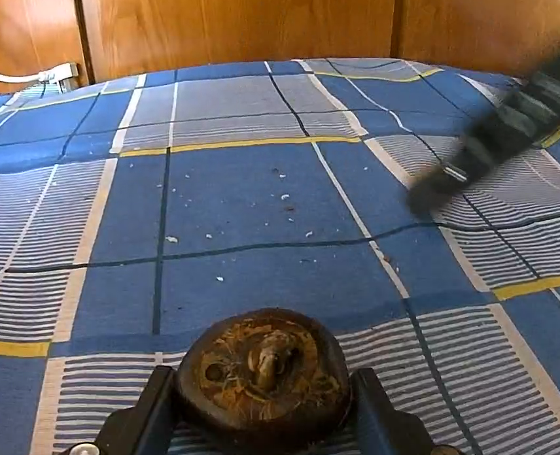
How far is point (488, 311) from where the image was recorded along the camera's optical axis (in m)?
0.147

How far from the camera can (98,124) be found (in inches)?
11.56

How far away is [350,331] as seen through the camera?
139 millimetres

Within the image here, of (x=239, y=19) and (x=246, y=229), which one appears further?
(x=239, y=19)

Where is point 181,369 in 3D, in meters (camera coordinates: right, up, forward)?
(-0.027, -0.038, 0.102)

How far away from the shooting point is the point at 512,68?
529 millimetres

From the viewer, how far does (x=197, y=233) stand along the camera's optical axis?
0.184 meters

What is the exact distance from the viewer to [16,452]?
8.9 centimetres

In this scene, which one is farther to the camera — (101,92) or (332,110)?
(101,92)

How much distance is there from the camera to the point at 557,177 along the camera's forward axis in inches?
10.17

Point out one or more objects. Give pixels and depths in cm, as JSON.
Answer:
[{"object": "checked cloth", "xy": [251, 222], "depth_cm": 19.2}]

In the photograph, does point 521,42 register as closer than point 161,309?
No

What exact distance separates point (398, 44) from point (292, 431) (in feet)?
1.714

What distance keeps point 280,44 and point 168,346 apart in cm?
42.6

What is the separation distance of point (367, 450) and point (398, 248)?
0.359ft

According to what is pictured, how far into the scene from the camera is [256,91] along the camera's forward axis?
34.7 centimetres

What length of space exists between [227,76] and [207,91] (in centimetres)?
4.8

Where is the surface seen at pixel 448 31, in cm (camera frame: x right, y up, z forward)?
(23.6, 28.0, 48.4)
